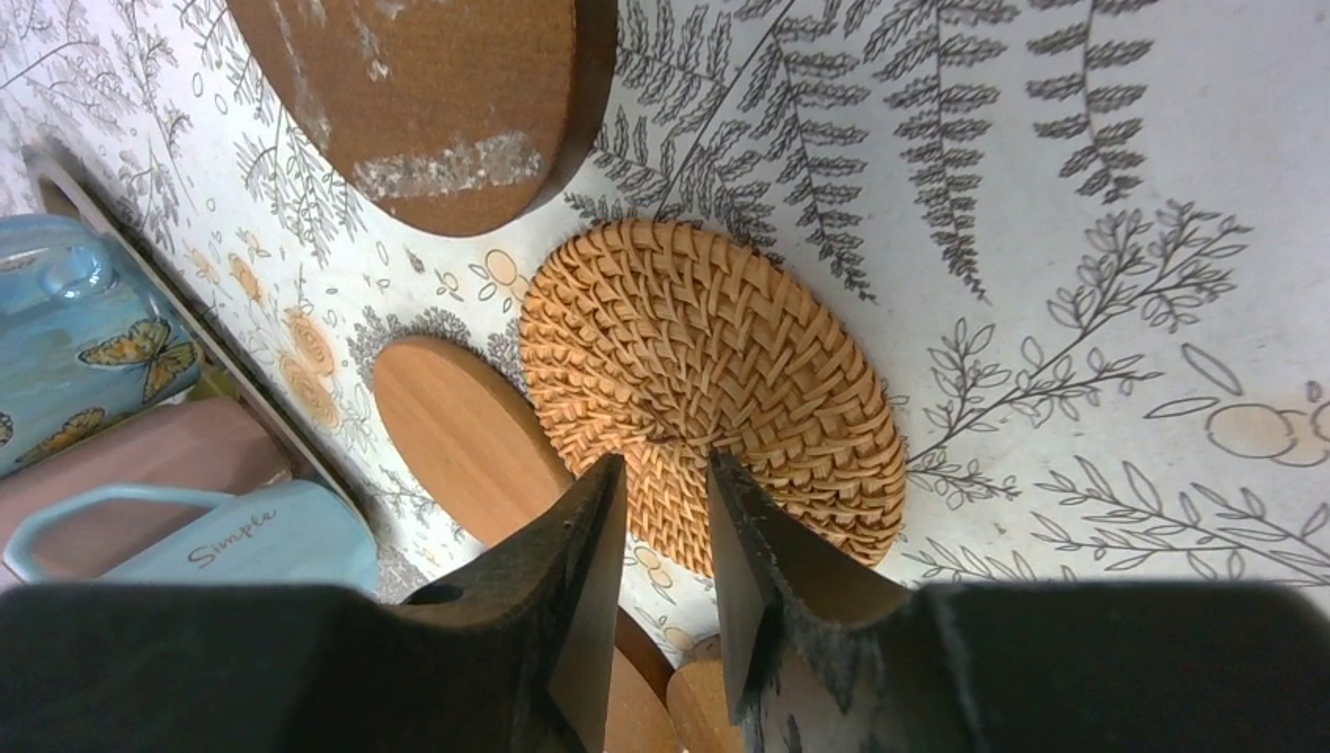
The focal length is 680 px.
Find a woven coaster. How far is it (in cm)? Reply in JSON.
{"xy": [715, 394], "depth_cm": 14.4}
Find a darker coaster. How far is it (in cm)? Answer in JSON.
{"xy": [422, 94], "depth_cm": 13.5}
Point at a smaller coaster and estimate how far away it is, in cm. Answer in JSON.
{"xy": [465, 440], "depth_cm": 21.6}
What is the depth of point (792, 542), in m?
0.093
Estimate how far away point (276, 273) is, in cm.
25.1
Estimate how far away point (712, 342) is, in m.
0.137
